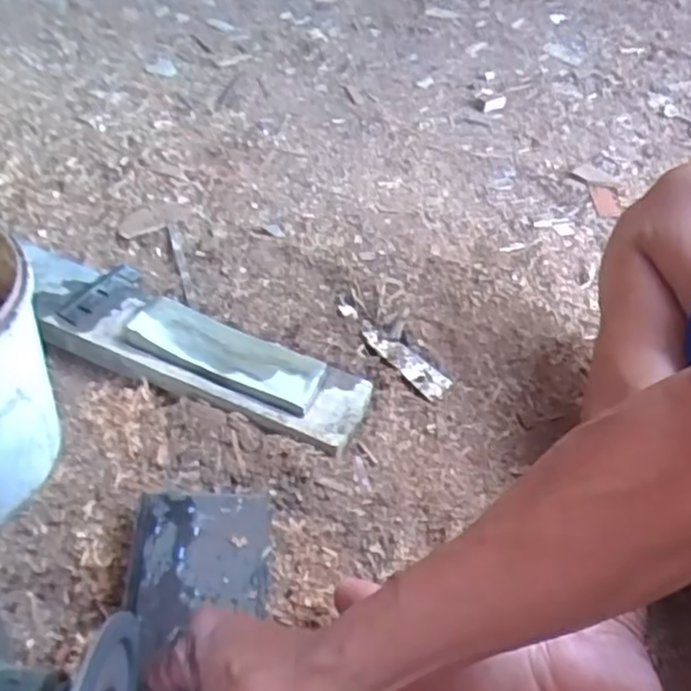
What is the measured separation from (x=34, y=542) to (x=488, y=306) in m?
0.478

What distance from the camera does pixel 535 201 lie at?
0.904 m

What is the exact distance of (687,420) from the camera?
319 millimetres

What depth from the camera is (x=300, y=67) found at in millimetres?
1133

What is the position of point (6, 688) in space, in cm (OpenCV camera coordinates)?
(-15.7, 15.8, 33.8)

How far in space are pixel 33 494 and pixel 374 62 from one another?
0.848 meters

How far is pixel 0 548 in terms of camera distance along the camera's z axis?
0.547 metres

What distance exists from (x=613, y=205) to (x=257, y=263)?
1.455 feet

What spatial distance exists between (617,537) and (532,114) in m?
0.823

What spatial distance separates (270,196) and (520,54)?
0.528 meters

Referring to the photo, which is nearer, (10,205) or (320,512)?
(320,512)

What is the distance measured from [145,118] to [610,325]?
70.0 cm

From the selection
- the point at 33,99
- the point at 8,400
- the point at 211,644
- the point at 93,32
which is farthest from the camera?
the point at 93,32

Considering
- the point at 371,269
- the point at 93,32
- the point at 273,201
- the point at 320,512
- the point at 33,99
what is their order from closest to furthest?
the point at 320,512 → the point at 371,269 → the point at 273,201 → the point at 33,99 → the point at 93,32

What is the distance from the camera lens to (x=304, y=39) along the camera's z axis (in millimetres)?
1195

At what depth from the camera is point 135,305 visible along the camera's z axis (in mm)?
684

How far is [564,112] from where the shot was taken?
1046 millimetres

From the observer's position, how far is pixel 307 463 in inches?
23.54

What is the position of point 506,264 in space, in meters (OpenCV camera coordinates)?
(0.179, -0.091, 0.816)

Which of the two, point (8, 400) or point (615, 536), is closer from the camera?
point (615, 536)

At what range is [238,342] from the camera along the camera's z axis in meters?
0.652

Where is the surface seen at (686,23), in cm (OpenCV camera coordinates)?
(55.9, -52.7, 119.8)

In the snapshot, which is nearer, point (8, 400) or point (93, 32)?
point (8, 400)
